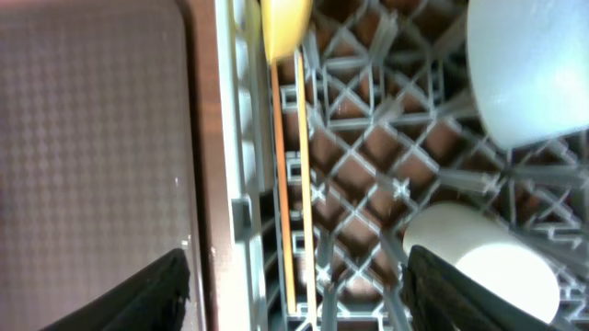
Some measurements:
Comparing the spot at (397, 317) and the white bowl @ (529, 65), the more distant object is the spot at (397, 317).
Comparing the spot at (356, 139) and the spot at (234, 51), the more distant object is the spot at (356, 139).
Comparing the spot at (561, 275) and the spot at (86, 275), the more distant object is the spot at (86, 275).
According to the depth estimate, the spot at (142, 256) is 0.31 m from the camera.
